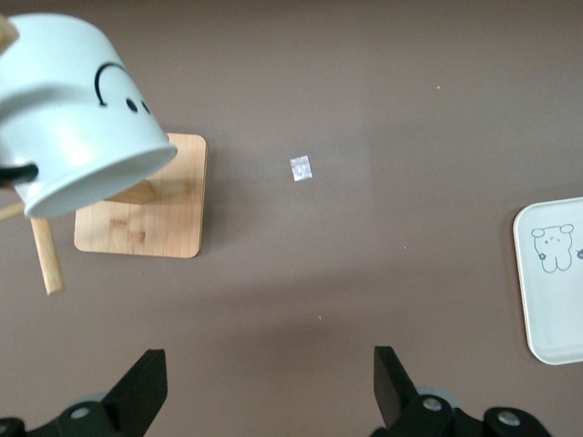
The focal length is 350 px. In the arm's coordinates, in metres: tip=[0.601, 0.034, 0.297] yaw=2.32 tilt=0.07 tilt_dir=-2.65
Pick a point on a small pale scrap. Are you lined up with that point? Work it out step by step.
Small pale scrap: at (301, 164)
Where the gripper would land: (283, 265)
Error right in the picture ≈ 0.026 m
Error up in the picture ≈ 0.134 m
Picture right, in the arm's axes = (cos(yaw), sin(yaw)) = (cos(2.32), sin(2.32)) = (-0.681, 0.732)
Picture up, in the arm's axes = (-sin(yaw), cos(yaw)) = (-0.732, -0.681)
Move = error right · picture right + error up · picture up = 0.026 · (-0.681, 0.732) + 0.134 · (-0.732, -0.681) = (-0.116, -0.072) m
Target = tip + move = (0.601, 0.034) + (-0.116, -0.072) = (0.485, -0.038) m
Length of the move = √((-0.116)² + (-0.072)²) = 0.137 m
Lined up (within 0.02 m)? 0.137 ≥ 0.02, so no
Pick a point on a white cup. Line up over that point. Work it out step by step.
White cup: at (77, 120)
Where the gripper would land: (283, 265)
Error right in the picture ≈ -0.100 m
Error up in the picture ≈ 0.117 m
Picture right, in the arm's axes = (cos(yaw), sin(yaw)) = (cos(2.32), sin(2.32)) = (-0.681, 0.732)
Picture up, in the arm's axes = (-sin(yaw), cos(yaw)) = (-0.732, -0.681)
Move = error right · picture right + error up · picture up = -0.100 · (-0.681, 0.732) + 0.117 · (-0.732, -0.681) = (-0.018, -0.153) m
Target = tip + move = (0.601, 0.034) + (-0.018, -0.153) = (0.583, -0.119) m
Length of the move = √((-0.018)² + (-0.153)²) = 0.154 m
Lined up to begin with (within 0.02 m)? 0.154 ≥ 0.02, so no
